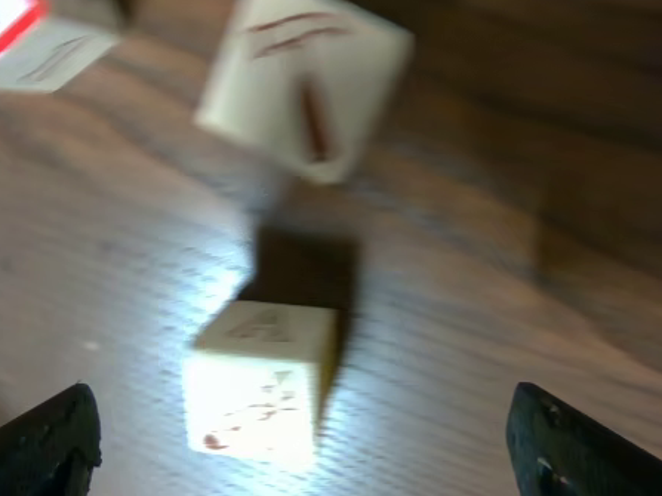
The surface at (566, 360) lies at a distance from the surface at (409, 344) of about 4.0 centimetres.
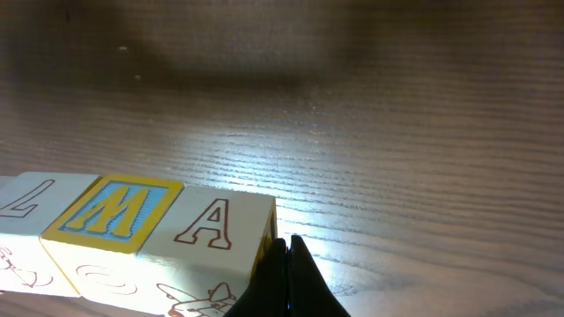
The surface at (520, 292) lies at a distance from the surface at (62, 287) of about 23.3 centimetres.
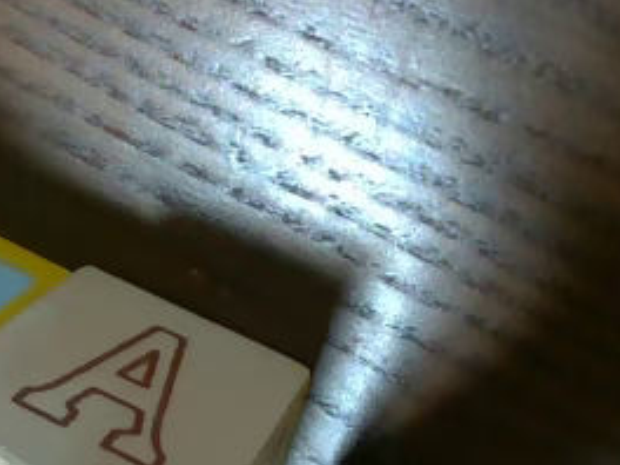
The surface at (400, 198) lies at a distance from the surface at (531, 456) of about 3.2 centimetres.
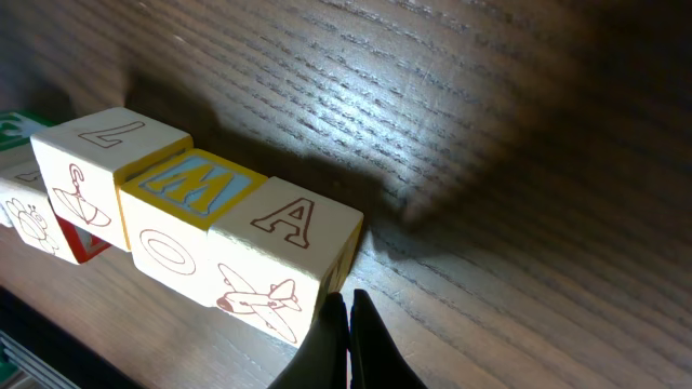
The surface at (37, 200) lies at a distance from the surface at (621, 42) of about 15.6 centimetres.
